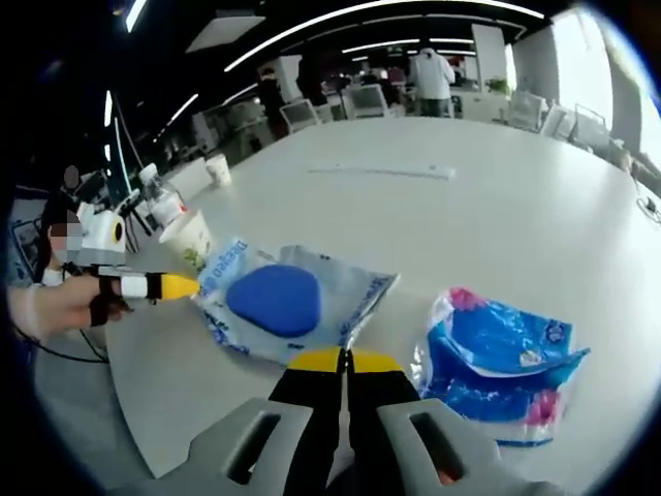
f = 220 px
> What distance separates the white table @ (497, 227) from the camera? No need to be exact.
approx. 9 in
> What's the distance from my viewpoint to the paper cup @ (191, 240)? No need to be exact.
approx. 9 in
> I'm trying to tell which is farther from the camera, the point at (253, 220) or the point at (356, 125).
the point at (356, 125)
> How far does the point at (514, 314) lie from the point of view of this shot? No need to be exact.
approx. 5 in
